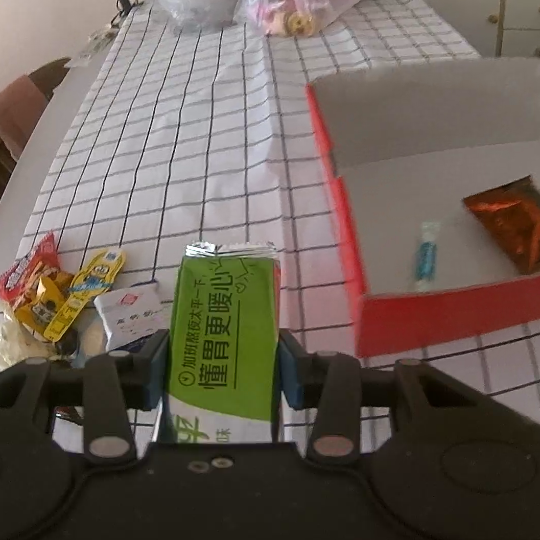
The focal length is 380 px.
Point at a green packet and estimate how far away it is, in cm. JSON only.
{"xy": [224, 326], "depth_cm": 12.7}
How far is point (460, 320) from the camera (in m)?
0.208
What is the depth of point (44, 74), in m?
0.809
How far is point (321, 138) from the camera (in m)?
0.267
